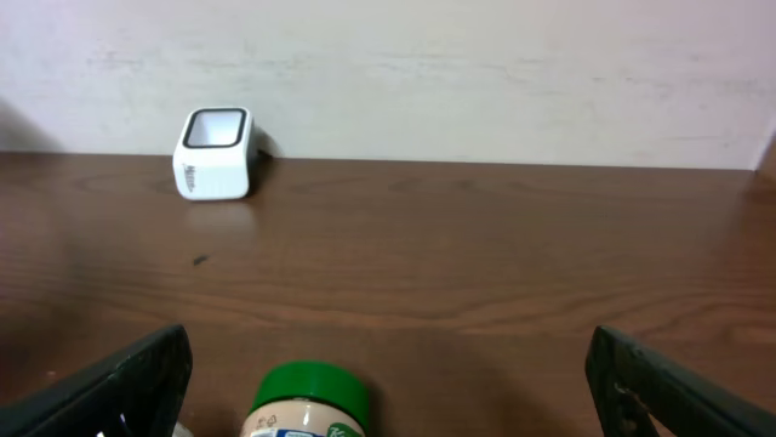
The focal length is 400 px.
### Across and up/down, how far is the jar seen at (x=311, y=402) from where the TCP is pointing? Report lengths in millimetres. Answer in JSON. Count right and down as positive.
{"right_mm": -37, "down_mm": 93}

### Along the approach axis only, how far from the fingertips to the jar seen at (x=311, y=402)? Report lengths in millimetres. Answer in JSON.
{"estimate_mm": 66}

